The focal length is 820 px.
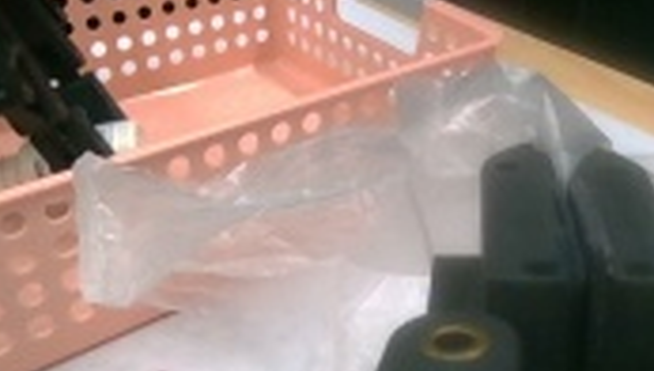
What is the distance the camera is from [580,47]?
1.447m

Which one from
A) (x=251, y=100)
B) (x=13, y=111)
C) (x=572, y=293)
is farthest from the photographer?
(x=251, y=100)

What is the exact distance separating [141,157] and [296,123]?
0.215 ft

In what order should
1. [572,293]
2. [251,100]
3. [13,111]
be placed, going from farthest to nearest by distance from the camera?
1. [251,100]
2. [13,111]
3. [572,293]

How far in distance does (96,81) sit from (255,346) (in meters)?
0.145

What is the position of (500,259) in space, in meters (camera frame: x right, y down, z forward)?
(0.018, 0.007, 0.082)

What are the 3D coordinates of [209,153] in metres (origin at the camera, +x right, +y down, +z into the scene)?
(-0.042, -0.012, 0.326)

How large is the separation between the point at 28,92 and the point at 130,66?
171 millimetres

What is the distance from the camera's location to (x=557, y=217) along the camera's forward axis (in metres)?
0.092

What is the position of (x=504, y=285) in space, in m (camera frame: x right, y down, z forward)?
(0.017, 0.010, 0.078)

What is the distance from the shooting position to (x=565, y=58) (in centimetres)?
61.2

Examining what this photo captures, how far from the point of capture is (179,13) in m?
0.520

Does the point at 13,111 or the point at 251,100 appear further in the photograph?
the point at 251,100

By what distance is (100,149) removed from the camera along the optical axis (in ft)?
1.253

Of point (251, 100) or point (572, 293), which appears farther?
point (251, 100)

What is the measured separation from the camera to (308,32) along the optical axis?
1.765 ft

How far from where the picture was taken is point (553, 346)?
0.078 m

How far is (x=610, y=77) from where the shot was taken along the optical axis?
22.66 inches

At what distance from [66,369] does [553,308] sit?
0.945ft

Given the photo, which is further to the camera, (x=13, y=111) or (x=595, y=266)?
(x=13, y=111)

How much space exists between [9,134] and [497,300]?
1.476ft

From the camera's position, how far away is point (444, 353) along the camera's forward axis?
71 millimetres

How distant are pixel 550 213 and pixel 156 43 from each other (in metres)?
0.455
